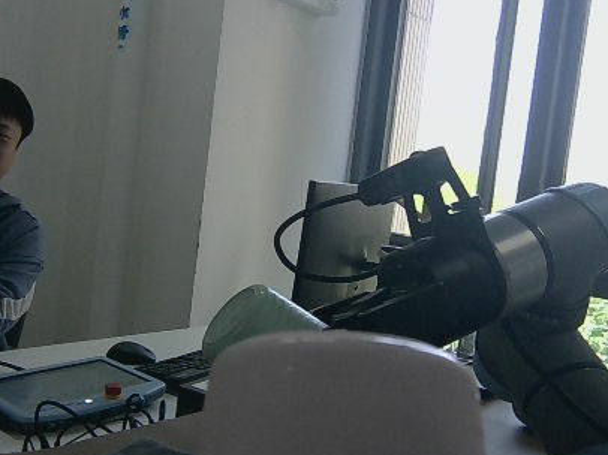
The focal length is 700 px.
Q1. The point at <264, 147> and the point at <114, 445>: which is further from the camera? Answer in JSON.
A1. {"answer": "point at <264, 147>"}

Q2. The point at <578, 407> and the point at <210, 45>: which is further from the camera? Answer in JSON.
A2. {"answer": "point at <210, 45>"}

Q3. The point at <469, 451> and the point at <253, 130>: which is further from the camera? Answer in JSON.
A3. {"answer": "point at <253, 130>"}

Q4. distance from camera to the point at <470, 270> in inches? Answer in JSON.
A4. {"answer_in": 20.2}

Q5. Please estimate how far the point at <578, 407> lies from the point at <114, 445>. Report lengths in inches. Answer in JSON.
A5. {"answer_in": 21.4}

